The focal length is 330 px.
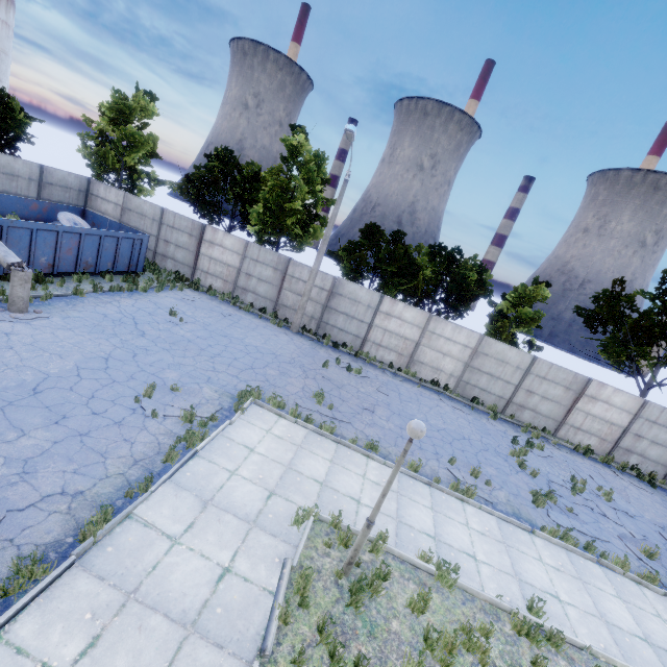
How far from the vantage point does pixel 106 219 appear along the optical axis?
1859cm

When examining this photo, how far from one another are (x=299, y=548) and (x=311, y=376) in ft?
27.0

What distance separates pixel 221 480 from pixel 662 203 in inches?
4262

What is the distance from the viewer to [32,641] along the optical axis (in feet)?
13.4

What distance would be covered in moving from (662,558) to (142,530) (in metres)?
15.4

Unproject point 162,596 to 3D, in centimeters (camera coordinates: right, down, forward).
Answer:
(-256, 394, 499)

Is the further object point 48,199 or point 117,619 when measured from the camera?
point 48,199

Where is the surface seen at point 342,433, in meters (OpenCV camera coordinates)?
(0.29, 3.28, 11.00)

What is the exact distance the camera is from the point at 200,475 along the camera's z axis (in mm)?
7320

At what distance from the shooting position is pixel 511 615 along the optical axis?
666cm

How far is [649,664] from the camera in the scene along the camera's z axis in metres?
6.93

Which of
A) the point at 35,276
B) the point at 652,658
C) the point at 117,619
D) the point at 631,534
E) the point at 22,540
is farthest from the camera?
the point at 35,276

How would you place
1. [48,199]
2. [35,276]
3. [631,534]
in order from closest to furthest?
[631,534] < [35,276] < [48,199]

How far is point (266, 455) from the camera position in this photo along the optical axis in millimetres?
8664

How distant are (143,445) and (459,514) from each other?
8346mm

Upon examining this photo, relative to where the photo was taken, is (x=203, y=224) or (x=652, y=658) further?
(x=203, y=224)

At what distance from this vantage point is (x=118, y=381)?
9.31 m

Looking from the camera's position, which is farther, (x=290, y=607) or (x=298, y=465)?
(x=298, y=465)

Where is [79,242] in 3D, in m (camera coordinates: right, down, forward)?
(-11.17, -4.01, 14.68)

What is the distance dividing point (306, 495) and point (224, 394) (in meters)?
4.38

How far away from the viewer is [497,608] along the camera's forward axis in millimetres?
6887

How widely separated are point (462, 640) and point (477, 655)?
29 cm

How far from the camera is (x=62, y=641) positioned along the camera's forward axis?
417 cm
